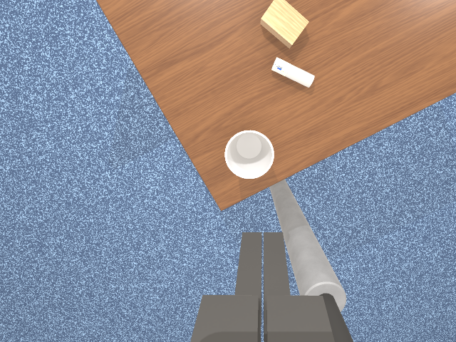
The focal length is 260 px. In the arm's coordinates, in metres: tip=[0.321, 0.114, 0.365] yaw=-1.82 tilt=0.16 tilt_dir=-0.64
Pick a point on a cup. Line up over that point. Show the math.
Cup: at (249, 154)
Going straight down, the gripper lands at: (251, 149)
Error right in the picture ≈ -0.004 m
Error up in the picture ≈ -0.009 m
Picture right, in the arm's axes = (cos(yaw), sin(yaw)) = (cos(-1.82), sin(-1.82)) = (-0.247, -0.969)
Picture up, in the arm's axes = (-sin(yaw), cos(yaw)) = (0.969, -0.247)
Move = error right × picture right + error up × picture up = -0.004 × (-0.247, -0.969) + (-0.009) × (0.969, -0.247) = (-0.008, 0.006) m
New position = tip + move = (0.321, 0.114) + (-0.008, 0.006) = (0.313, 0.120) m
Length of the move = √((-0.008)² + 0.006²) = 0.010 m
Already lined up (within 0.02 m)? 0.010 < 0.02, so yes
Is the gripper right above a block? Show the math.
Block: at (283, 22)
Going straight down, the gripper lands at: (251, 149)
Error right in the picture ≈ 0.052 m
Error up in the picture ≈ 0.199 m
Picture right, in the arm's axes = (cos(yaw), sin(yaw)) = (cos(-1.82), sin(-1.82)) = (-0.247, -0.969)
Picture up, in the arm's axes = (-sin(yaw), cos(yaw)) = (0.969, -0.247)
Move = error right × picture right + error up × picture up = 0.052 × (-0.247, -0.969) + 0.199 × (0.969, -0.247) = (0.180, -0.100) m
New position = tip + move = (0.321, 0.114) + (0.180, -0.100) = (0.501, 0.014) m
Length of the move = √(0.180² + (-0.100)²) = 0.206 m
Lined up (within 0.02 m)? 0.206 ≥ 0.02, so no
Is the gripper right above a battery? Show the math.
Battery: at (293, 72)
Going straight down, the gripper lands at: (251, 149)
Error right in the picture ≈ 0.069 m
Error up in the picture ≈ 0.127 m
Picture right, in the arm's axes = (cos(yaw), sin(yaw)) = (cos(-1.82), sin(-1.82)) = (-0.247, -0.969)
Picture up, in the arm's axes = (-sin(yaw), cos(yaw)) = (0.969, -0.247)
Move = error right × picture right + error up × picture up = 0.069 × (-0.247, -0.969) + 0.127 × (0.969, -0.247) = (0.106, -0.098) m
New position = tip + move = (0.321, 0.114) + (0.106, -0.098) = (0.427, 0.016) m
Length of the move = √(0.106² + (-0.098)²) = 0.144 m
Lined up (within 0.02 m)? 0.144 ≥ 0.02, so no
